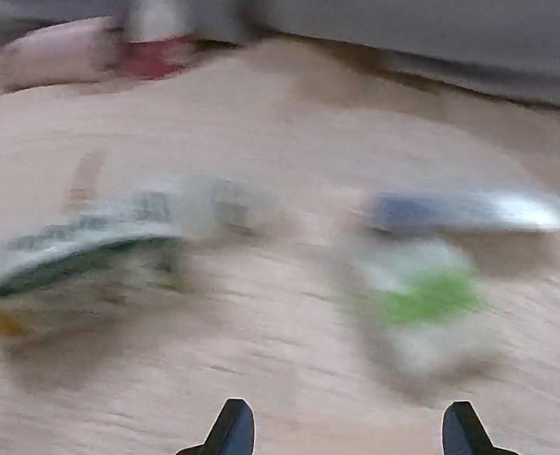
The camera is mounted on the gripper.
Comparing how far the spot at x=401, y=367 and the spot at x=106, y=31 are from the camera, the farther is the spot at x=106, y=31.
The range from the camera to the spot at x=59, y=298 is 7 inches.
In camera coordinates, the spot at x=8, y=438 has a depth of 7 inches.
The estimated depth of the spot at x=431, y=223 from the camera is 8 inches.
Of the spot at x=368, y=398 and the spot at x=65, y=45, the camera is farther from the spot at x=65, y=45.
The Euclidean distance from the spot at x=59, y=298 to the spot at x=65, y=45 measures 11 inches.
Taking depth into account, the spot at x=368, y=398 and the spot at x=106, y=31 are 15 inches apart.
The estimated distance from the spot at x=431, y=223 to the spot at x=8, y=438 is 9 inches.
